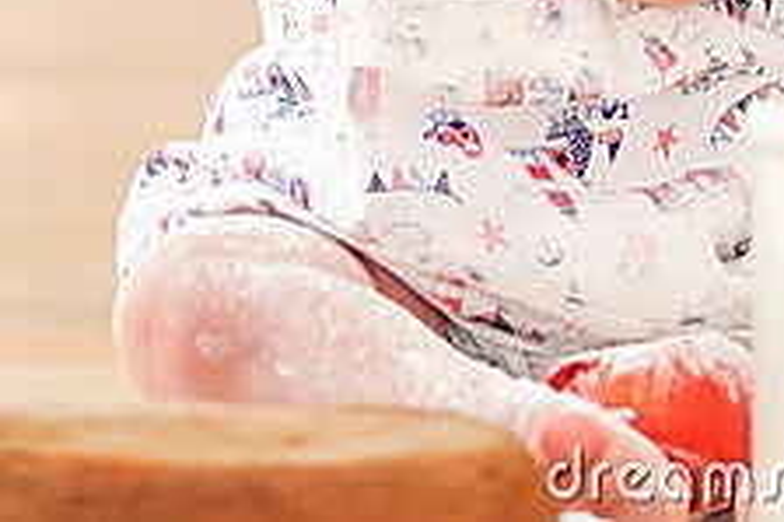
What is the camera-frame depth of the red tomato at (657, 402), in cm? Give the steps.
Edges: (548, 382), (752, 382)
True span across the view ≈ 6.3 cm
Span in the image = 752 - 548 = 204 px
Focal length ≈ 6960 px
Distance = focal length × true span / span in the image = 6960 × 6.3 / 204 = 214.9 cm
